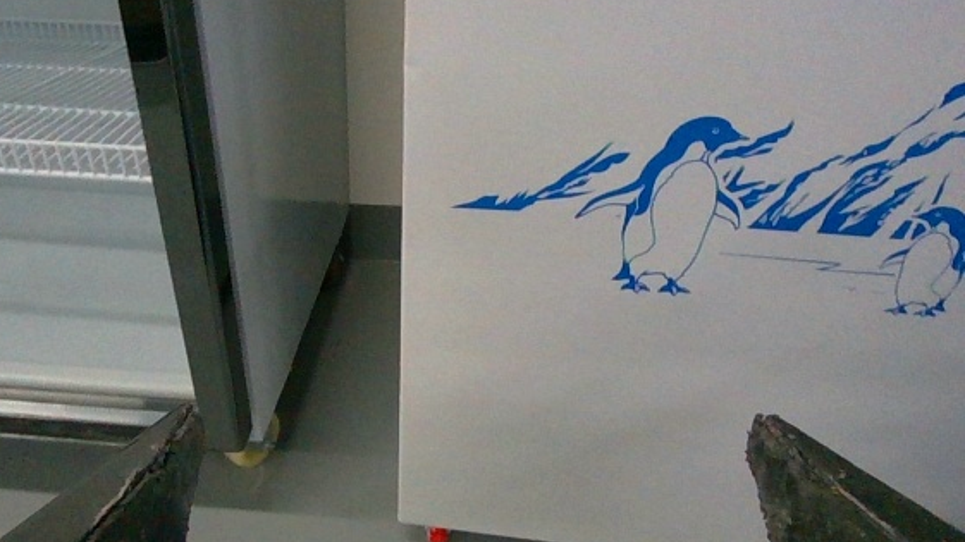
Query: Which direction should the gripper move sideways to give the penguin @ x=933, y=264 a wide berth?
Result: left
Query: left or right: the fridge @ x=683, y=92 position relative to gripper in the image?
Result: right
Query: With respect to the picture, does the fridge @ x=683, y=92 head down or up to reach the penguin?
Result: down
